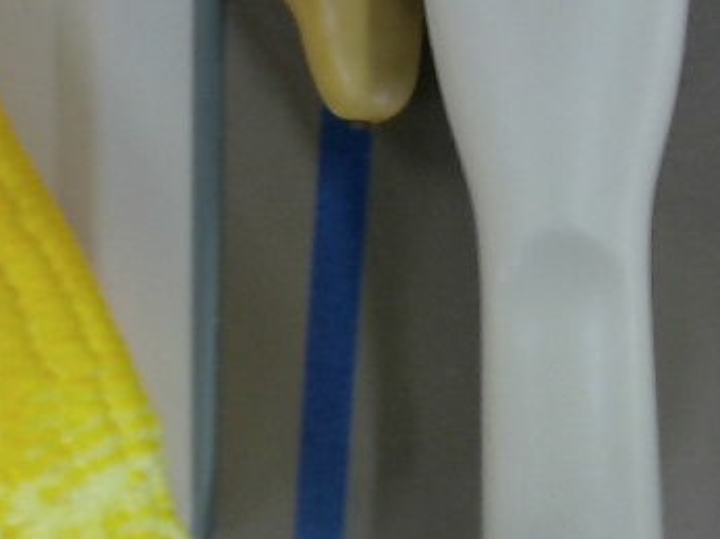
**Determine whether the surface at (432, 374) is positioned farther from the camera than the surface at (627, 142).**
Yes

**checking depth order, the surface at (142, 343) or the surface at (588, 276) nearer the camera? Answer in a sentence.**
From the camera's viewpoint, the closer of the surface at (142, 343) and the surface at (588, 276) is the surface at (588, 276).

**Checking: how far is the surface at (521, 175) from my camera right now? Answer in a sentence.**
The surface at (521, 175) sits 0.125 m from the camera.

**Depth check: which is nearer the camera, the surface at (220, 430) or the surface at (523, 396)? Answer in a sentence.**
Weighing the surface at (220, 430) against the surface at (523, 396) for camera distance, the nearer is the surface at (523, 396).

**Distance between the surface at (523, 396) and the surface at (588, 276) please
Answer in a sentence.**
The Euclidean distance from the surface at (523, 396) to the surface at (588, 276) measures 0.018 m.

